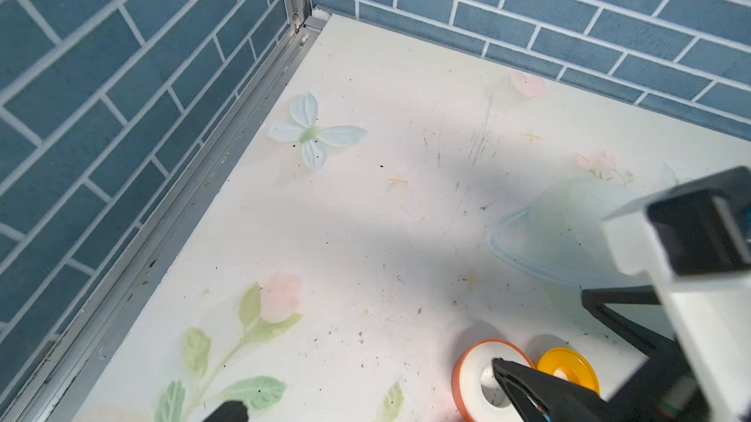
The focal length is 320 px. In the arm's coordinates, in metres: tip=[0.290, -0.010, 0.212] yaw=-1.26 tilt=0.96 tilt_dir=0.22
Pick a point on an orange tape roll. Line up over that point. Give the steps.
Orange tape roll: at (480, 398)
Going straight down, the gripper lands at: (366, 402)
Error right in the picture: about 0.094 m
Error up in the picture: about 0.001 m
Picture right, in the arm's axes = (cos(yaw), sin(yaw)) = (cos(-1.26), sin(-1.26)) = (0.306, -0.952)
Picture up, in the arm's axes = (-sin(yaw), cos(yaw)) = (0.952, 0.306)
Move = error right * picture right + error up * picture up = 0.094 * (0.306, -0.952) + 0.001 * (0.952, 0.306) = (0.030, -0.089) m
New position = tip + move = (0.290, -0.010) + (0.030, -0.089) = (0.320, -0.099) m
Distance to move = sqrt(0.030^2 + (-0.089)^2) = 0.094 m
Lined up before the move (within 0.02 m)? 0.094 >= 0.02, so no
